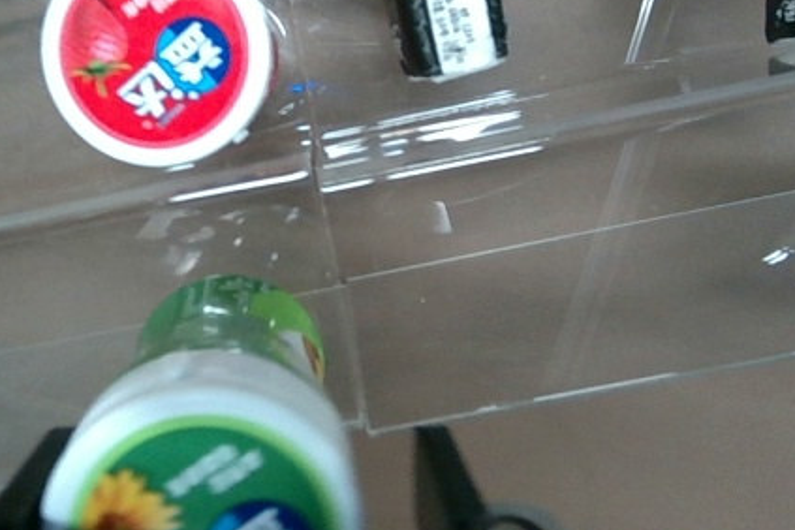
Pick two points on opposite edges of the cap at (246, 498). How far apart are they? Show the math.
Real size ≈ 5.3 cm
Opposite edges: (44, 498), (358, 498)
Size in pixels = 358 - 44 = 314 px
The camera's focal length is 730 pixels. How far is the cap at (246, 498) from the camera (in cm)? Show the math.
Depth = focal length * real size / size in pixels = 730 * 5.3 / 314 = 12.3 cm
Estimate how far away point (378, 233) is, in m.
0.341
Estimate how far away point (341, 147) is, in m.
0.338
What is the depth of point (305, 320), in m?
0.195
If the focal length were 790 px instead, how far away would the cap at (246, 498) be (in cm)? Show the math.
Depth = focal length * real size / size in pixels = 790 * 5.3 / 314 = 13.3 cm
